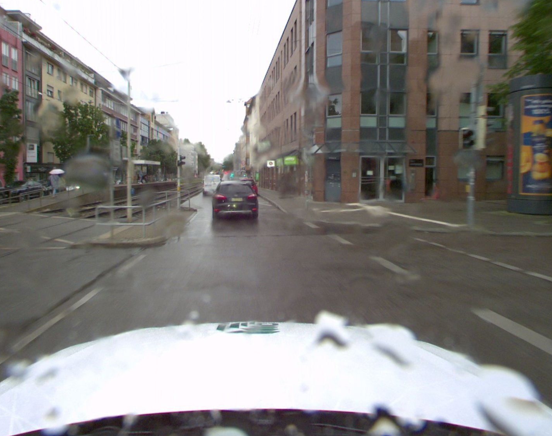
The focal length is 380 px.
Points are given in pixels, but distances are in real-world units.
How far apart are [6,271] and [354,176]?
54.8 feet

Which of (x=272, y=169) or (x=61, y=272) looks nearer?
(x=61, y=272)

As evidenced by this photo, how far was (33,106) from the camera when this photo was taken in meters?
39.5

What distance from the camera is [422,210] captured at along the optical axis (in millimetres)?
15960

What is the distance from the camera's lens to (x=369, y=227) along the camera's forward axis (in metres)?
11.8

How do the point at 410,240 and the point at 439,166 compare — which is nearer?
the point at 410,240

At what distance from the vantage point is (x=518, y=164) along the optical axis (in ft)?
46.2

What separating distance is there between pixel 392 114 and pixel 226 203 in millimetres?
11343

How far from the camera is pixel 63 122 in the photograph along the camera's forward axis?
139 feet

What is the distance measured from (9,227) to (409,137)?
731 inches

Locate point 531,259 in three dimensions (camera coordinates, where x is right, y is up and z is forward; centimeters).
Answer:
(434, -66, 702)

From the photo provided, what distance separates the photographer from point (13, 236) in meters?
10.2

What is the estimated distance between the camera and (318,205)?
18857 mm

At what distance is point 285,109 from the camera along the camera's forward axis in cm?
3181

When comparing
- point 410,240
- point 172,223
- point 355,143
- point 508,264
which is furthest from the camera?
point 355,143

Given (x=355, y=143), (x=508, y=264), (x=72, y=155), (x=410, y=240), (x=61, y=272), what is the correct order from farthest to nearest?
1. (x=72, y=155)
2. (x=355, y=143)
3. (x=410, y=240)
4. (x=508, y=264)
5. (x=61, y=272)

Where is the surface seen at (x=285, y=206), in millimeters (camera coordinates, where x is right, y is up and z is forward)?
(406, 586, 18873)

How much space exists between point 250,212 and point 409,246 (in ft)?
21.8

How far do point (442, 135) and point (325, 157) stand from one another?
615 centimetres

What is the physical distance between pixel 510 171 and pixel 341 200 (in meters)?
8.02

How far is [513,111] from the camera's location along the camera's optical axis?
14128 millimetres

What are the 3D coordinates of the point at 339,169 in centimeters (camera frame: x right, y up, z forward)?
(338, 263, 2073)

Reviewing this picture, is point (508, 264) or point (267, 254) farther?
point (267, 254)
